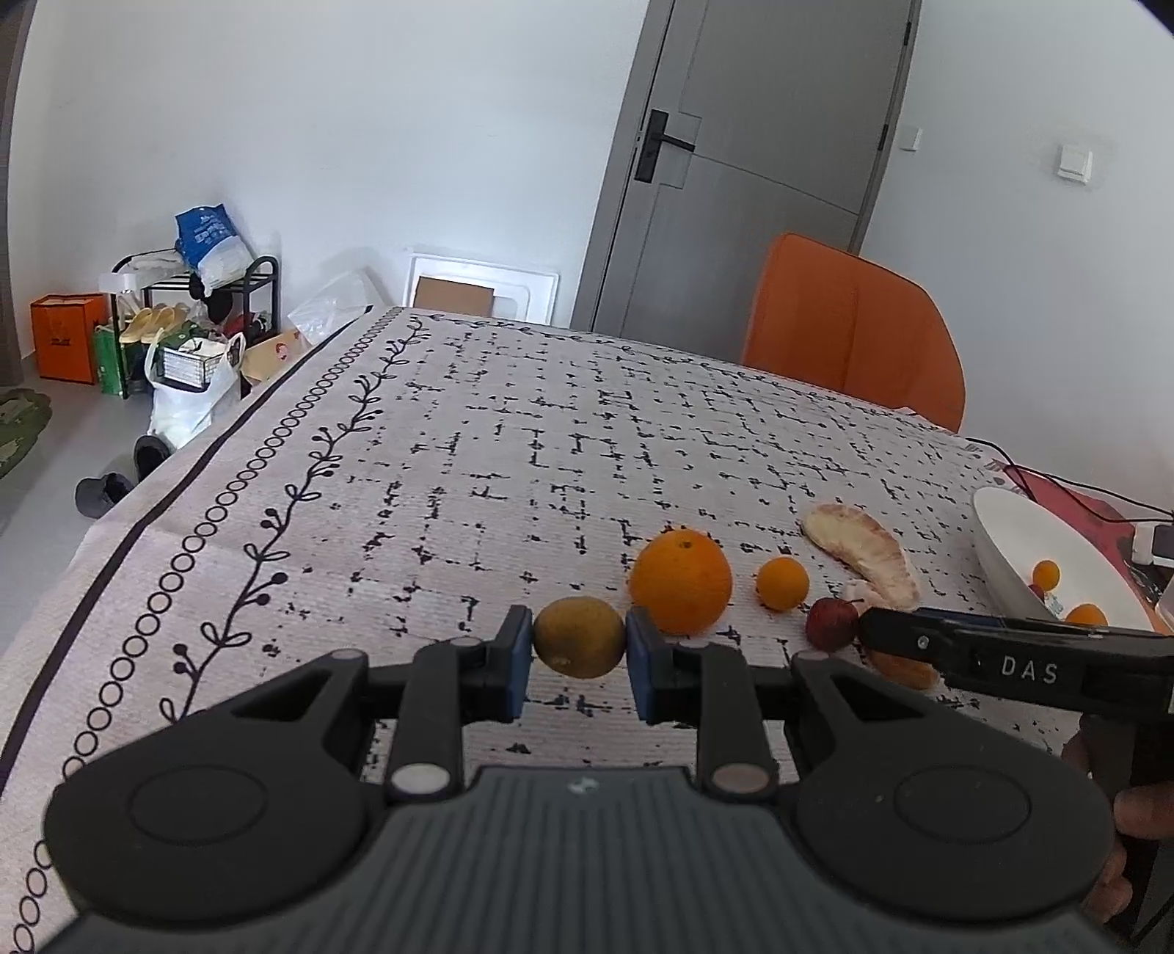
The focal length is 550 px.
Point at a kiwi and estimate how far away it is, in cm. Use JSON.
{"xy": [578, 637], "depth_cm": 13.0}
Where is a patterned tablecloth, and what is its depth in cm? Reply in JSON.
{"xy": [514, 456], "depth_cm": 29.6}
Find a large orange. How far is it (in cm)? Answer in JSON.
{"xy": [681, 584], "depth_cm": 20.3}
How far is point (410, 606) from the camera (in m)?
0.194
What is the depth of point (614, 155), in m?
1.405
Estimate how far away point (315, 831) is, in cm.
4.7
